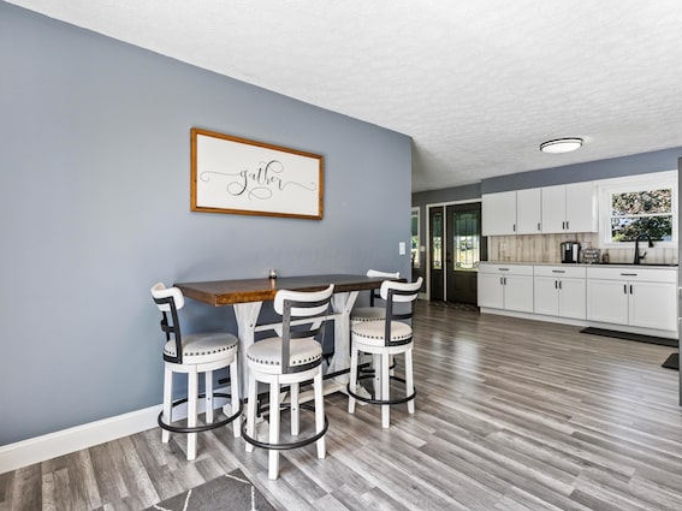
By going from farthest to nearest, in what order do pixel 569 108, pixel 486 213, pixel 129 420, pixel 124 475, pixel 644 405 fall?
pixel 486 213
pixel 569 108
pixel 644 405
pixel 129 420
pixel 124 475

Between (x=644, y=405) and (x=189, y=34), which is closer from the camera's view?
(x=189, y=34)

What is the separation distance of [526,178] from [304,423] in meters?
5.45

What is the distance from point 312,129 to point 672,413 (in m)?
3.50

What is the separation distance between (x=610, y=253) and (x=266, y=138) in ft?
17.4

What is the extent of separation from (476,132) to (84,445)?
4.35 meters

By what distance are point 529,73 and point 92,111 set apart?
298cm

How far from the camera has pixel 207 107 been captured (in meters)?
2.61

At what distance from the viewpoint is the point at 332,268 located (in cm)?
342

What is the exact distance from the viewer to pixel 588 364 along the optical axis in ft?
12.2

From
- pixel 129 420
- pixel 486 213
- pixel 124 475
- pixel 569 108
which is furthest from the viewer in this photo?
pixel 486 213

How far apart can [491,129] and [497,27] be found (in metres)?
1.94

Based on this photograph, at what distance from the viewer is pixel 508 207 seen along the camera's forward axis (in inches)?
246

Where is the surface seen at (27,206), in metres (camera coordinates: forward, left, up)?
(1.95, 1.72, 0.27)

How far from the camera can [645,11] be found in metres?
2.01

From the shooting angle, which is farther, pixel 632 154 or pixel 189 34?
pixel 632 154

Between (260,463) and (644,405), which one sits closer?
(260,463)

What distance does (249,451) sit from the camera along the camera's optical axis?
211 cm

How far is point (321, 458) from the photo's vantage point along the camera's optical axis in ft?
6.68

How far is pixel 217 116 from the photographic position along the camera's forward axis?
8.73 ft

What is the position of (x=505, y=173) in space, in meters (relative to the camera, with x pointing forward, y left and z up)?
(6.20, -2.76, 1.37)

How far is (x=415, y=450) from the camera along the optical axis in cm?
214

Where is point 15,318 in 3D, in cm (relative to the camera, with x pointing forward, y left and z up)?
(192, 177, -34)
